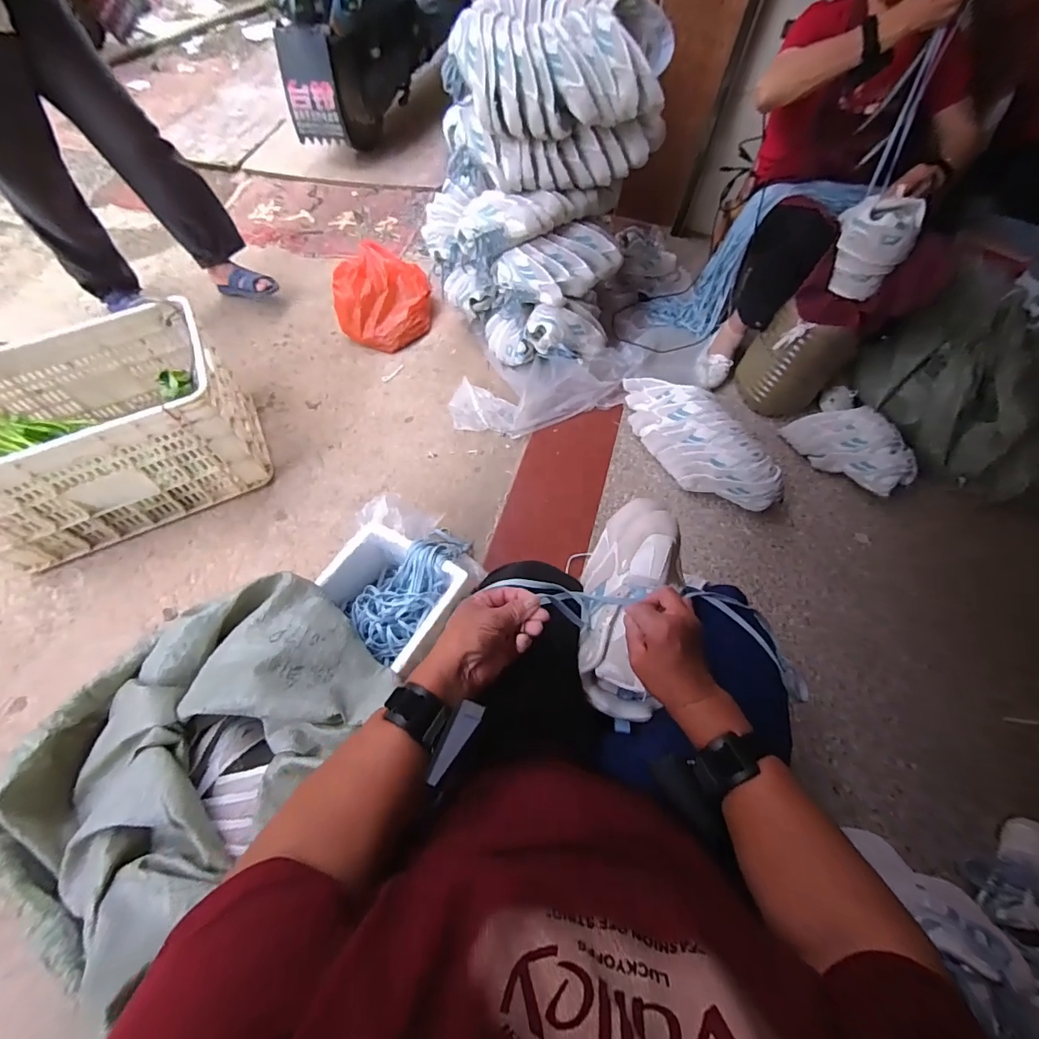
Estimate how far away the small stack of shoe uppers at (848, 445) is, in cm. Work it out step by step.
Edge pixels: (784, 425), (914, 480)
Actual size ≈ 35.2 cm
Apparent size = √((914 - 784)² + (480 - 425)²) = 141 px
Focal length ≈ 470 px
Distance from the camera = focal length × actual size / apparent size = 470 × 35.2 / 141 = 117.3 cm
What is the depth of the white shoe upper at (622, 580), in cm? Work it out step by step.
Edge pixels: (648, 498), (605, 714)
Actual size ≈ 25.6 cm
Apparent size = √((648 - 605)² + (714 - 498)²) = 220 px
Distance from the camera = focal length × actual size / apparent size = 470 × 25.6 / 220 = 54.7 cm
